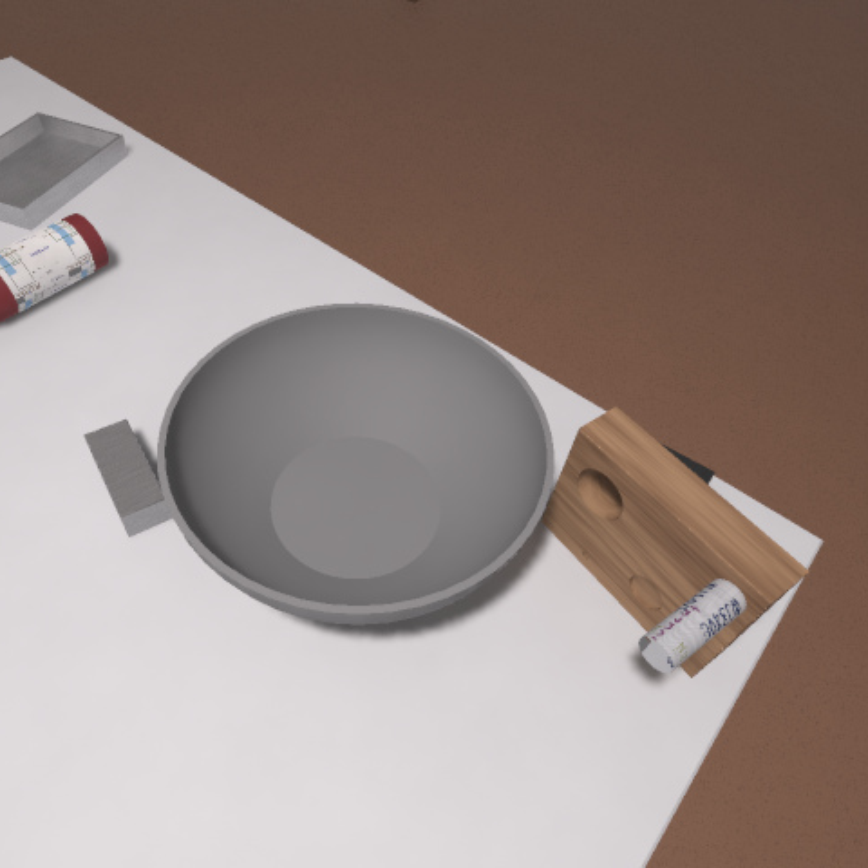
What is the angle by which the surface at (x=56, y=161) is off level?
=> Roughly 0°
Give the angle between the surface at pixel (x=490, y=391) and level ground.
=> Roughly 66°
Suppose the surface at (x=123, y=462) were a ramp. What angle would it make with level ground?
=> Roughly 0°
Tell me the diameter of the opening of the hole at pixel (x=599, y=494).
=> Roughly 1.4 inches
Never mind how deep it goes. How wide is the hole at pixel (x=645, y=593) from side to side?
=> Roughly 1.0 inches
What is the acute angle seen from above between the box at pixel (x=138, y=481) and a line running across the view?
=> Roughly 56°
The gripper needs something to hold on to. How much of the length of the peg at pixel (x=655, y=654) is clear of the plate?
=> Roughly 2.2 inches
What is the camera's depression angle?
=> Roughly 50°
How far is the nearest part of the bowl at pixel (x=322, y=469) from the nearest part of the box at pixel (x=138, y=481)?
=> Roughly 1.1 inches
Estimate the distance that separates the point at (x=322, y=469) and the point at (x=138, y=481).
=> Roughly 5.0 inches
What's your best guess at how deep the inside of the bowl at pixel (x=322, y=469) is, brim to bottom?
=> Roughly 3.1 inches
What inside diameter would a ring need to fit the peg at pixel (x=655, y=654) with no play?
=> Roughly 0.8 inches
